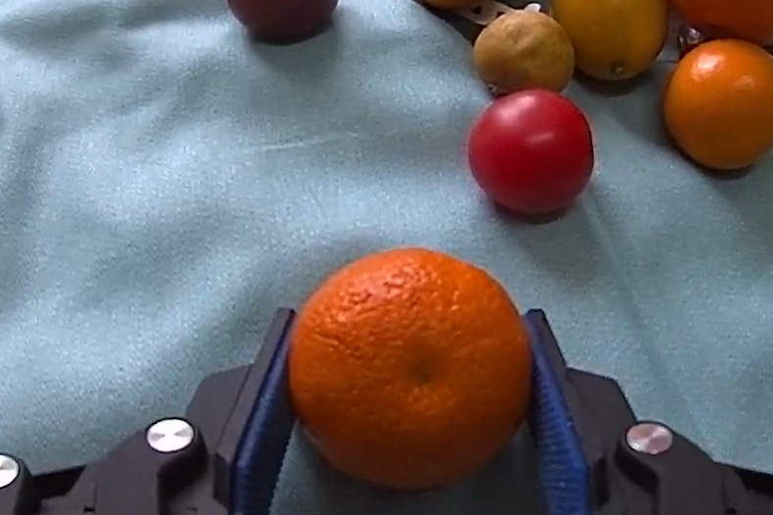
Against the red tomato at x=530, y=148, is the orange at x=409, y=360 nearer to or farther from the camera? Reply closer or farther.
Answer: closer
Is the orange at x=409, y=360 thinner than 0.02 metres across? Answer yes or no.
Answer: no
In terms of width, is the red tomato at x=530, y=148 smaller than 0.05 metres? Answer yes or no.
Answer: yes
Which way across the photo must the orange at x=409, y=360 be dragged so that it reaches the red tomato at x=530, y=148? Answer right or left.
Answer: right
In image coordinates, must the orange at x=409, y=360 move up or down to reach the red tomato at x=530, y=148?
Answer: up
